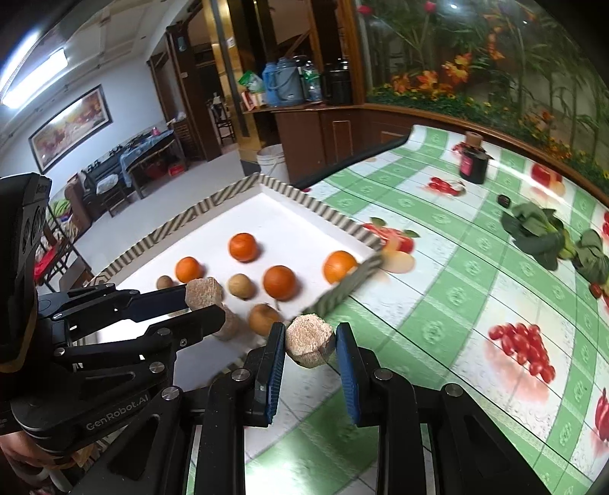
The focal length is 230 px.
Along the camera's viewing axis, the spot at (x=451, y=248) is 9.2 inches out.
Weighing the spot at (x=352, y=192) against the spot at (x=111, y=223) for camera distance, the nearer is the spot at (x=352, y=192).
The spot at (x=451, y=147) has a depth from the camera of 15.9 inches.
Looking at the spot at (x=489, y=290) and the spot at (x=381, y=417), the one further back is the spot at (x=489, y=290).
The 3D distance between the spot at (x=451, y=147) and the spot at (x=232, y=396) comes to 23.0 inches.
